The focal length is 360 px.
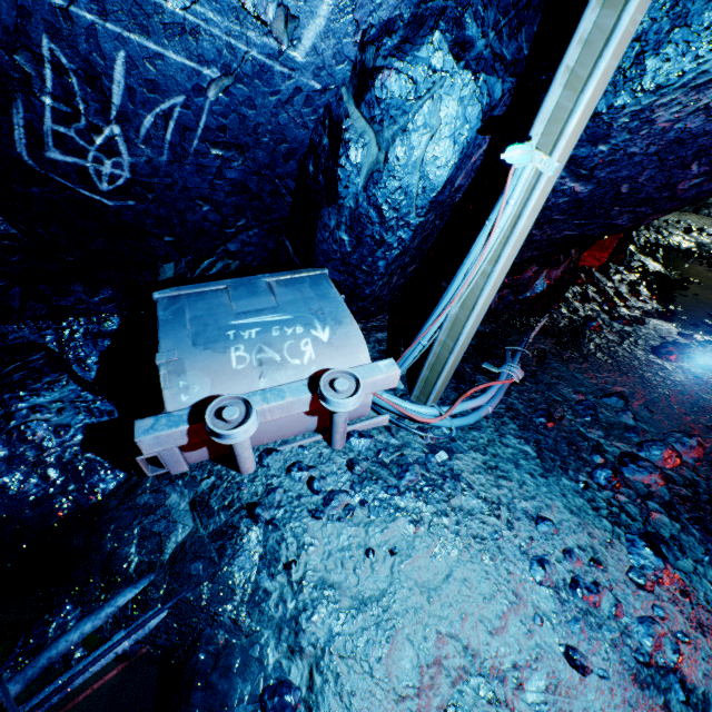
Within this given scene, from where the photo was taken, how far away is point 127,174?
2307mm

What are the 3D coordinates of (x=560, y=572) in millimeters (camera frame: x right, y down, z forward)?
(1221, 1294, 2129)

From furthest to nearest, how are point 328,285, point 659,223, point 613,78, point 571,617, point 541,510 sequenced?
point 659,223
point 328,285
point 541,510
point 571,617
point 613,78

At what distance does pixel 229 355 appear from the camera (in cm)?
227

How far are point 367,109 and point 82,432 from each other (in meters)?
2.65

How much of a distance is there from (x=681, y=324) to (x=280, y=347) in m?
6.58

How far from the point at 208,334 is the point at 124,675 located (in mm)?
1773

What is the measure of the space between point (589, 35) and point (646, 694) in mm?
3085

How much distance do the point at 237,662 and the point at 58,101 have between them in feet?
9.53

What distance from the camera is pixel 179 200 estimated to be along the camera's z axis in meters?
2.61

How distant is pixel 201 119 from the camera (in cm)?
207

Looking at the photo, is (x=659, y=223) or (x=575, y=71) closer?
(x=575, y=71)

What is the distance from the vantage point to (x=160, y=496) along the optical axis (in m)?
2.20

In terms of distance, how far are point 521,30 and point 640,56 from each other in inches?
24.8

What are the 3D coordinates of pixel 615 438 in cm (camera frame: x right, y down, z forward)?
(227, 72, 311)

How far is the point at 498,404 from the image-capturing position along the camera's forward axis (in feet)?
10.6

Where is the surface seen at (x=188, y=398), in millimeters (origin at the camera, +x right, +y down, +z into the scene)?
(-993, 254, 2111)

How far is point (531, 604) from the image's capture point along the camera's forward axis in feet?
6.50

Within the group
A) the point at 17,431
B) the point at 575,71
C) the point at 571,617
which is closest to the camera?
the point at 575,71

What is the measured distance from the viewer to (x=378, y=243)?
8.82ft

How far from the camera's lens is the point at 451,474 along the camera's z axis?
2572mm

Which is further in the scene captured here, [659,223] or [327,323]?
[659,223]

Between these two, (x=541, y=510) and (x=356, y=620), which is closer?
(x=356, y=620)
